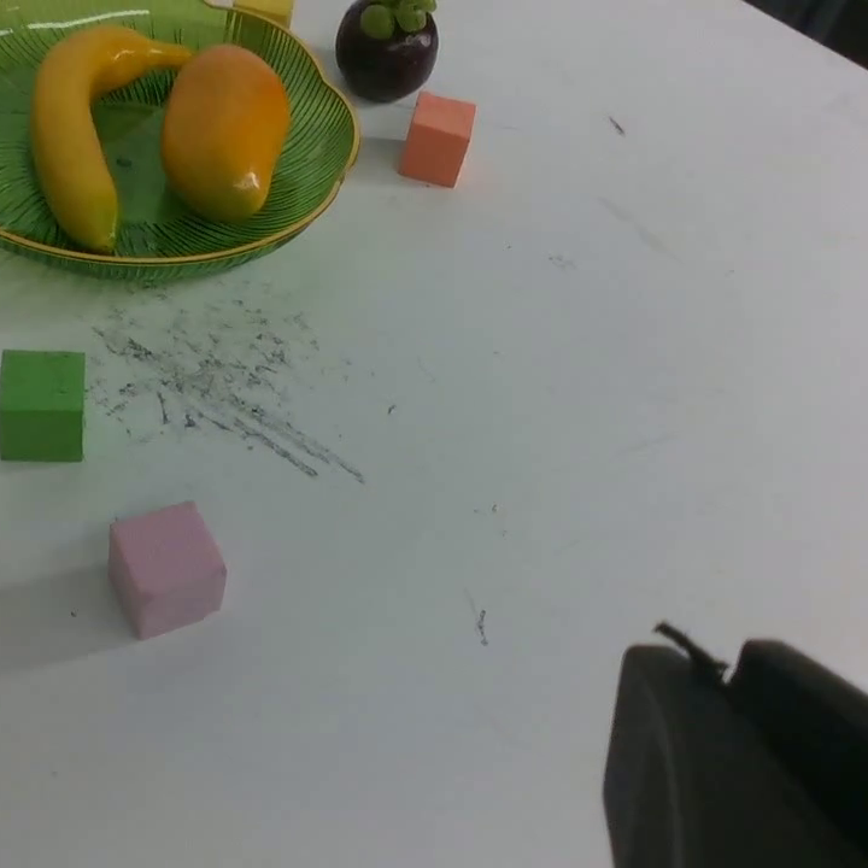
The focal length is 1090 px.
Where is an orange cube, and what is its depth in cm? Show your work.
Position in the image: (444, 116)
Edges: (426, 181), (449, 99)
Size in the image = √((449 − 426)² + (181 − 99)²) = 85 px
Actual size ≈ 4.8 cm
Distance = focal length × actual size ÷ size in the image = 1090 × 4.8 ÷ 85 = 61.6 cm
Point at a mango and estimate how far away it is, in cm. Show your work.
Position in the image: (224, 112)
Edges: (197, 213), (247, 50)
Size in the image = √((247 − 197)² + (213 − 50)²) = 170 px
Actual size ≈ 9.5 cm
Distance = focal length × actual size ÷ size in the image = 1090 × 9.5 ÷ 170 = 60.9 cm
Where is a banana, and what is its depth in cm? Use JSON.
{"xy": [106, 56], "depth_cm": 59.5}
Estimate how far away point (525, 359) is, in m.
0.585
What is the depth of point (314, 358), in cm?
55.4
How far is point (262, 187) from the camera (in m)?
0.563
